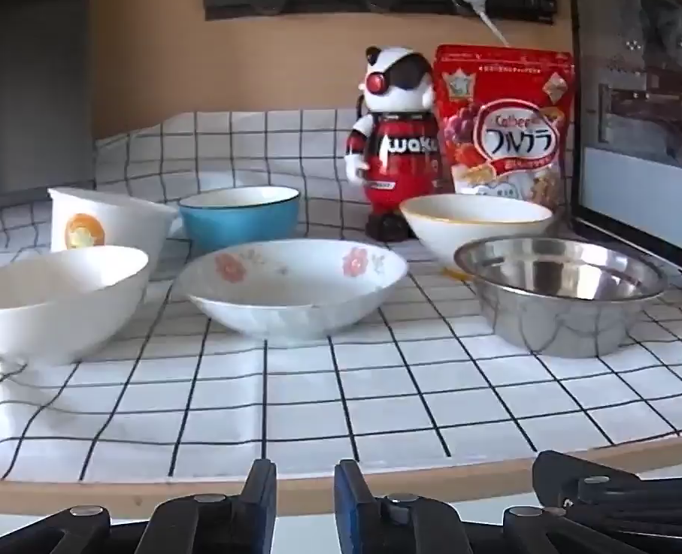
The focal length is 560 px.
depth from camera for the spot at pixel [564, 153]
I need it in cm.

The camera is 72.6 cm from the spot at pixel [564, 153].

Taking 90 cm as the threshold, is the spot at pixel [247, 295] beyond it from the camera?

No.

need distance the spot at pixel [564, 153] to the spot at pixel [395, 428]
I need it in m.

I'd say 0.566 m.

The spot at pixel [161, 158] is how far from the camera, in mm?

About 733 mm.

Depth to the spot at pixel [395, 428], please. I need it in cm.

Somewhere near 30.4 cm.

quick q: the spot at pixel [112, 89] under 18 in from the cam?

No.

